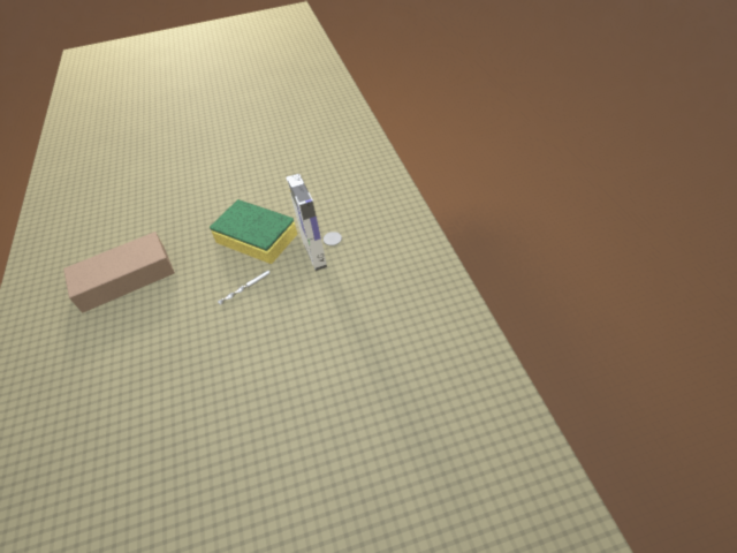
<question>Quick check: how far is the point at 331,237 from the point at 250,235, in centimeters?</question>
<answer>10.2cm</answer>
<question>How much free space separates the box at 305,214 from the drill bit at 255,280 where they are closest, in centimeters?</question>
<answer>5.2cm</answer>
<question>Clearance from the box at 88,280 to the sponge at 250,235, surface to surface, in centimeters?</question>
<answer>6.2cm</answer>
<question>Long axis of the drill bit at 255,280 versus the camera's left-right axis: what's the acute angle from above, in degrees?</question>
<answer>40°</answer>
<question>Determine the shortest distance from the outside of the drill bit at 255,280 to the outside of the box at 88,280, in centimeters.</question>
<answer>8.4cm</answer>
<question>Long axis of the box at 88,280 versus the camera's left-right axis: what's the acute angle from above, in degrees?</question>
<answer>30°</answer>
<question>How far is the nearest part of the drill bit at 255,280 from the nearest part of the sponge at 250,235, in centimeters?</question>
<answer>1.3cm</answer>
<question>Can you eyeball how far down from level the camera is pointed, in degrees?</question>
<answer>49°</answer>
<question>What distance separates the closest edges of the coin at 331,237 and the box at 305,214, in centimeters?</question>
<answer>1.0cm</answer>
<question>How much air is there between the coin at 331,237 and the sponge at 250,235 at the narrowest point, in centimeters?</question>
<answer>3.6cm</answer>
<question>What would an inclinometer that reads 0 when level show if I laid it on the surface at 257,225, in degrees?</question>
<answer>0°</answer>
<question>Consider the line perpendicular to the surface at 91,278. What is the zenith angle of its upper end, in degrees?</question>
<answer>0°</answer>
